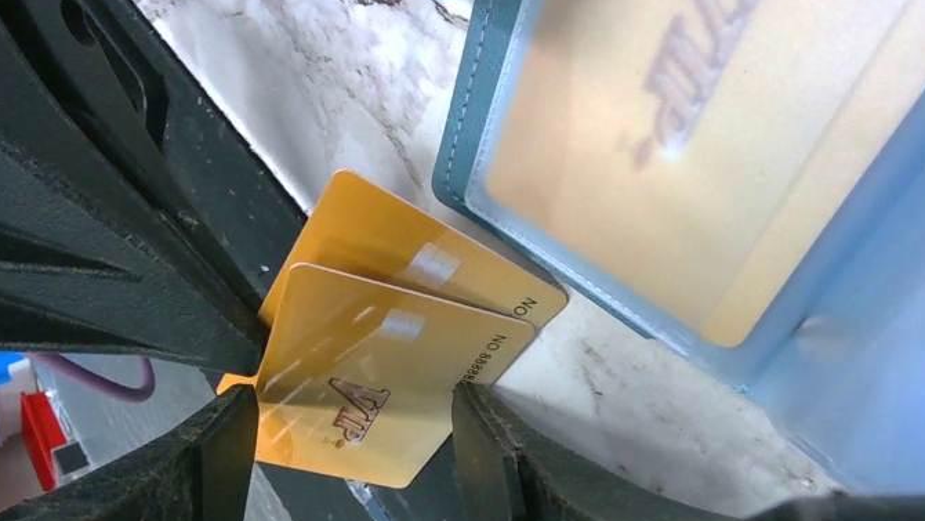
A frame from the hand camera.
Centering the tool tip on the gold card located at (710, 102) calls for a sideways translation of 0.05 m right.
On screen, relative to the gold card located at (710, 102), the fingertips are lower.
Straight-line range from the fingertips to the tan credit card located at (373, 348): 0.02 m.
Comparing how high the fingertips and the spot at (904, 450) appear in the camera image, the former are higher.
